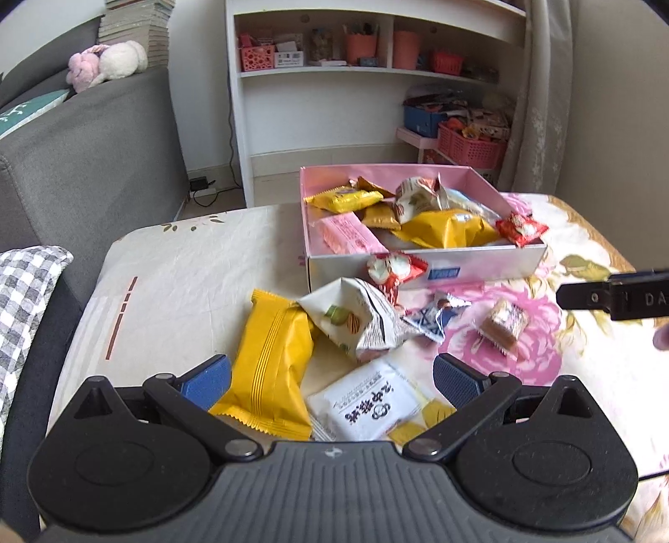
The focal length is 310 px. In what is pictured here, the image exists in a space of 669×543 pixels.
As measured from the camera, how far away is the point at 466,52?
0.922 meters

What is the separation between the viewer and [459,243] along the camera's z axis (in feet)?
0.970

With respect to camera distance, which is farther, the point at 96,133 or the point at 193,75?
the point at 193,75

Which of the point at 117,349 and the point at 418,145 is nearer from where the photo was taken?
the point at 117,349

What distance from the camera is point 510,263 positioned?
277 millimetres

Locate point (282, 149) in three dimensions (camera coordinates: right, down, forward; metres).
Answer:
(-0.201, -0.478, 1.144)

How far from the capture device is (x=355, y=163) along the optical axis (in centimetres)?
124.3

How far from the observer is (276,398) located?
0.172 meters

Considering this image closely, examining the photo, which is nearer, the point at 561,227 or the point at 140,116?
the point at 561,227

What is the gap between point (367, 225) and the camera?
0.311 m

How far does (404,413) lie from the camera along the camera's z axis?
186 mm

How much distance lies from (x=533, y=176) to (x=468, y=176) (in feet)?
1.837

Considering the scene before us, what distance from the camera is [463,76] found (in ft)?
2.972

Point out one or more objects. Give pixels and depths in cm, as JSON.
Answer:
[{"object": "little blue-and-white candy", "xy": [435, 317], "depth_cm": 23.9}, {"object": "pink open-topped cardboard box", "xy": [494, 265], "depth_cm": 27.6}, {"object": "long yellow plastic cake pack", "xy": [271, 360], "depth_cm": 18.4}, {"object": "small red-and-white packet", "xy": [392, 267], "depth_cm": 24.2}, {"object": "crumpled white printed bag", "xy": [355, 322], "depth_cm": 21.4}]

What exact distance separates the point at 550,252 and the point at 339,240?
0.913 ft

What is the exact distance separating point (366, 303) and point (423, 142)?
102.1 cm

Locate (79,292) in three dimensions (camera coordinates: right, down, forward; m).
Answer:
(-0.384, 0.026, 0.353)

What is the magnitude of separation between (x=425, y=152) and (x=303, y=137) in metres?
0.487
